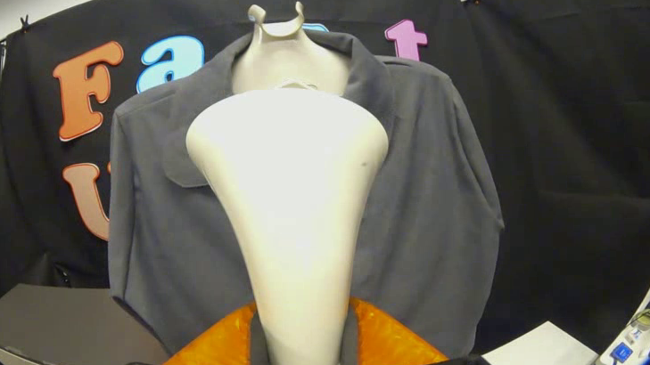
**Question:** Give an estimate of the distance between the dark grey jacket at (440, 204) and the point at (475, 68). Use a full sentence.
**Answer:** A straight line from the dark grey jacket at (440, 204) to the point at (475, 68) would be 1113 millimetres long.

**Question:** Along the viewing direction, how far away is the pale mannequin torso at (286, 58)? Use a full sentence.
**Answer:** The image puts the pale mannequin torso at (286, 58) at a depth of 278 millimetres.

**Question:** Give an estimate of the distance between the pale mannequin torso at (286, 58) and the cream garment steamer at (296, 222). Use a full sentence.
**Answer:** The vector from the pale mannequin torso at (286, 58) to the cream garment steamer at (296, 222) has a length of 240 millimetres.

